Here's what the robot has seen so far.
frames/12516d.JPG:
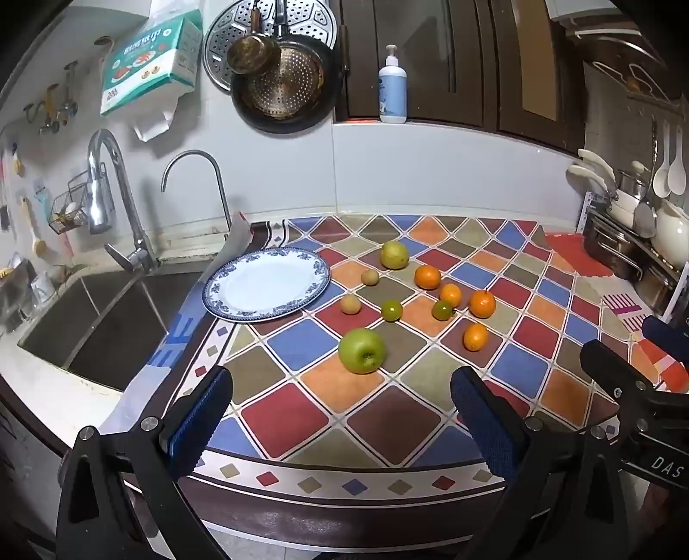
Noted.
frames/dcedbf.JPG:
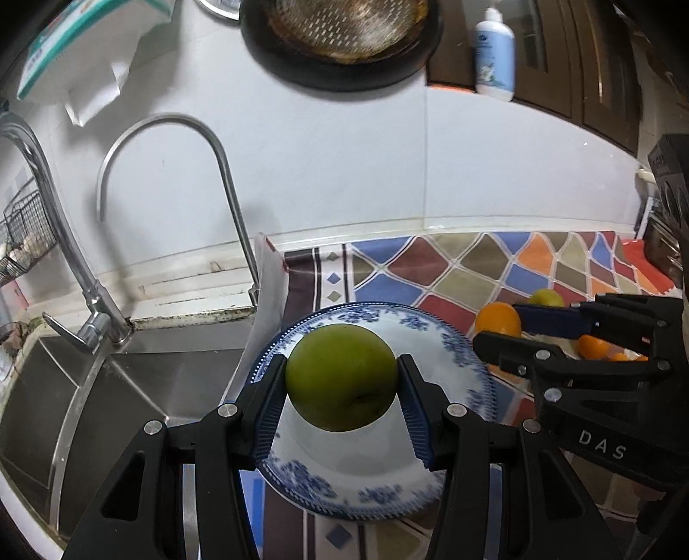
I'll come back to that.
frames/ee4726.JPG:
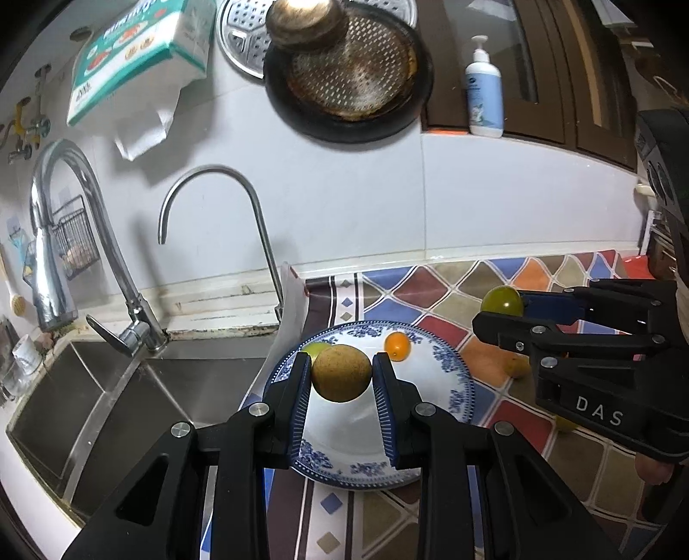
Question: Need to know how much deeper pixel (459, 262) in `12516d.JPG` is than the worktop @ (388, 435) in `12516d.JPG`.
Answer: 25.2 centimeters

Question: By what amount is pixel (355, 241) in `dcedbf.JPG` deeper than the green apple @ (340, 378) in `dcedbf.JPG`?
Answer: 25.2 centimeters

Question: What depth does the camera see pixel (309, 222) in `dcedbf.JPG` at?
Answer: 34.8 centimeters

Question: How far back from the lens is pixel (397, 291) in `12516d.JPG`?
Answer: 40.3 centimeters

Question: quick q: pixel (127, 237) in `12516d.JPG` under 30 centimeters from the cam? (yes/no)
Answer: no

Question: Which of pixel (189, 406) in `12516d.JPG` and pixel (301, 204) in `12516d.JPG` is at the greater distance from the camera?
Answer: pixel (301, 204) in `12516d.JPG`

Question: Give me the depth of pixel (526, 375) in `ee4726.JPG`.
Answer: 24.1 centimeters

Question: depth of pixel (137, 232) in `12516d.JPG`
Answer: 50.1 centimeters

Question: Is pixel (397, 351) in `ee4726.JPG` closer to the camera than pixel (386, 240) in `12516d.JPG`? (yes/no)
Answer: yes

